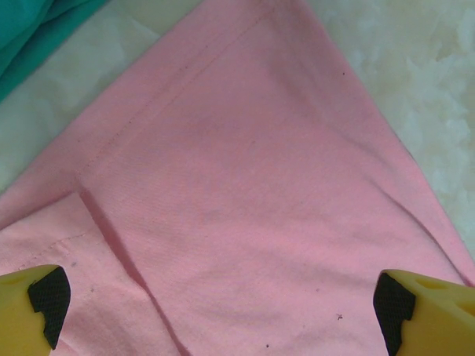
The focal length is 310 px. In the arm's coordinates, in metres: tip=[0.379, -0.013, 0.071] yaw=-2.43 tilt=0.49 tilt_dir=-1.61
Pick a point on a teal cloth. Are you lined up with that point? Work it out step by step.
Teal cloth: at (23, 18)
Where the gripper would land: (179, 230)
Error right in the image ~ -0.055 m
Error up in the image ~ 0.082 m
Image right, in the arm's axes = (cos(yaw), sin(yaw)) = (cos(-2.43), sin(-2.43)) = (-0.757, -0.653)
Image up, in the arm's axes = (-sin(yaw), cos(yaw)) = (0.653, -0.757)
Move = error right * image right + error up * image up = -0.055 * (-0.757, -0.653) + 0.082 * (0.653, -0.757) = (0.095, -0.026) m
Target = tip + move = (0.379, -0.013) + (0.095, -0.026) = (0.474, -0.039) m
Length of the move = sqrt(0.095**2 + (-0.026)**2) = 0.098 m
Lined up (within 0.02 m)? 0.098 >= 0.02, so no
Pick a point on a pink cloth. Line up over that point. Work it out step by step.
Pink cloth: at (224, 207)
Where the gripper would land: (179, 230)
Error right in the image ~ 0.023 m
Error up in the image ~ 0.009 m
Image right, in the arm's axes = (cos(yaw), sin(yaw)) = (cos(-2.43), sin(-2.43)) = (-0.757, -0.653)
Image up, in the arm's axes = (-sin(yaw), cos(yaw)) = (0.653, -0.757)
Move = error right * image right + error up * image up = 0.023 * (-0.757, -0.653) + 0.009 * (0.653, -0.757) = (-0.012, -0.022) m
Target = tip + move = (0.379, -0.013) + (-0.012, -0.022) = (0.367, -0.035) m
Length of the move = sqrt((-0.012)**2 + (-0.022)**2) = 0.025 m
Lined up to begin with (within 0.02 m)? 0.025 >= 0.02, so no
